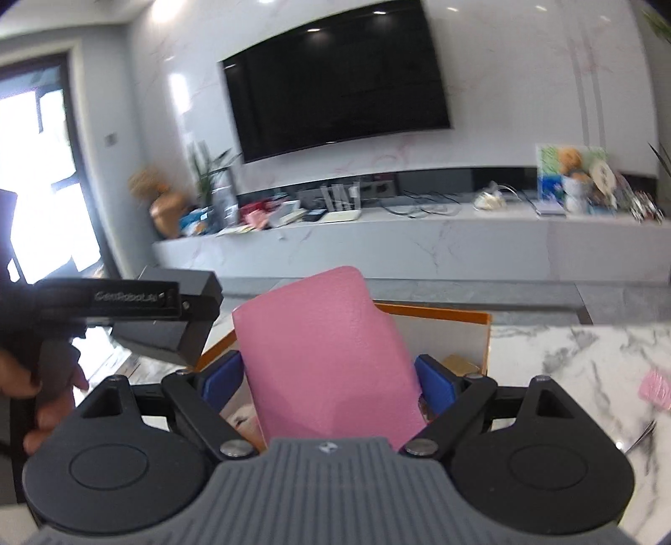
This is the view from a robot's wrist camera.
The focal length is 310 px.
Q: the depth at the spot at x=567, y=312? Answer in inches. Leave out the unit.
A: 37.8
Q: In terms of depth, which comes first from the camera: the spot at x=295, y=299 or the spot at x=413, y=149?
A: spot at x=295, y=299
Q: Now find how far the spot at x=295, y=299 is from the spot at x=567, y=312. Answer in inches. Leave out the unit.
A: 49.3
Q: How far from the camera would you say the spot at x=310, y=323 is? Answer in inches. Leave out the unit.
A: 4.8
Q: Is it the case that the spot at x=456, y=223 is closer to the camera than the spot at x=231, y=143? (yes/no)
A: Yes.
Q: Report the point-to-point distance between the spot at x=456, y=223 and the spot at x=231, y=143. Answer in inches. Leave out the unit.
A: 55.7
